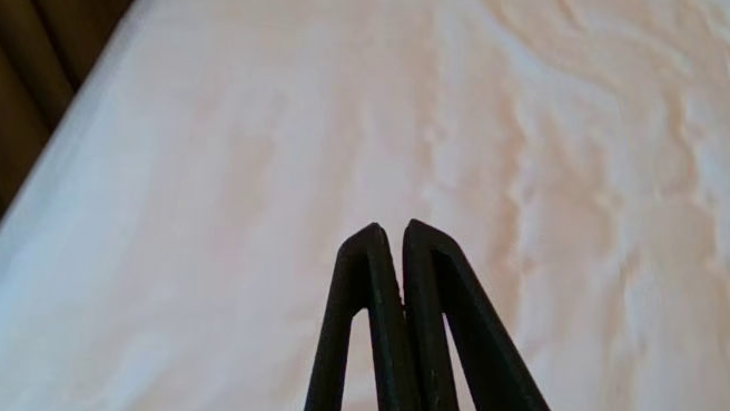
**Find which of the surface at (138, 48) and the surface at (294, 407) lies farther from the camera. Reply in plain English.**
Of the surface at (138, 48) and the surface at (294, 407), the camera is farther from the surface at (138, 48).

**The surface at (344, 42) is less than 370 millimetres from camera, true? (Y/N)**
N

**Ranking the surface at (378, 86) and the surface at (284, 381) by distance from the camera, which comes out farther? Reply in plain English.**
Of the surface at (378, 86) and the surface at (284, 381), the camera is farther from the surface at (378, 86).

**Along the viewing direction, how far away is the surface at (9, 378)? Reply in plain English.**
The surface at (9, 378) is at a depth of 444 millimetres.

